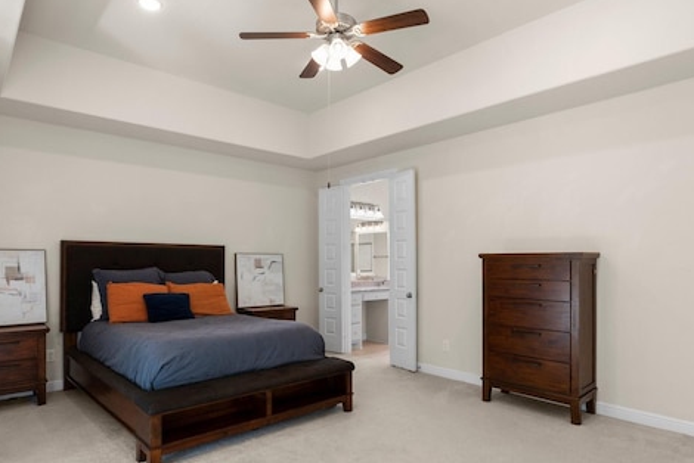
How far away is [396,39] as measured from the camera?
3880 millimetres

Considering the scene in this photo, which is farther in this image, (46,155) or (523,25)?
(46,155)

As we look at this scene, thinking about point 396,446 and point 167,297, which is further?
point 167,297

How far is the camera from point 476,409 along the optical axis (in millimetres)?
3753

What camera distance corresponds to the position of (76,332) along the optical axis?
433 cm

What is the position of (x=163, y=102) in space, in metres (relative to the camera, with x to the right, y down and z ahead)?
(-1.78, -1.24, 4.59)

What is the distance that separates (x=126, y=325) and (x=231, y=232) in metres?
1.92

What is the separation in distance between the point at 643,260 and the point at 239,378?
3.09 metres

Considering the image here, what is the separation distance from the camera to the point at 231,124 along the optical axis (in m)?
5.09

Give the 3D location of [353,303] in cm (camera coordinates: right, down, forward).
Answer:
(9, 98, 629)

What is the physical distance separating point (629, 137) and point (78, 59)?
14.9 feet

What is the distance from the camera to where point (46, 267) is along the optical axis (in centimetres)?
429

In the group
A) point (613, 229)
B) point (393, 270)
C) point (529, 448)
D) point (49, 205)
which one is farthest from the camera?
point (393, 270)

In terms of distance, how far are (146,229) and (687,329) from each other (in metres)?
4.89

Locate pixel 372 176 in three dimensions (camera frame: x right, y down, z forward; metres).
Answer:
(0.31, -0.66, 5.67)

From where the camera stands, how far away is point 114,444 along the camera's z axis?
299 cm

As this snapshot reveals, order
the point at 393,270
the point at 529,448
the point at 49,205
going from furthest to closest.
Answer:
the point at 393,270
the point at 49,205
the point at 529,448

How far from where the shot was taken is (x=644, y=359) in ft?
11.3

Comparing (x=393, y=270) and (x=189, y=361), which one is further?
(x=393, y=270)

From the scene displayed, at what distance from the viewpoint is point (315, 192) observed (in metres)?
6.55

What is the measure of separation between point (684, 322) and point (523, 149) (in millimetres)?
1891

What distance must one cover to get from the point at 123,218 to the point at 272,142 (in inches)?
71.3

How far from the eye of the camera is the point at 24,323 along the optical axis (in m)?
4.04
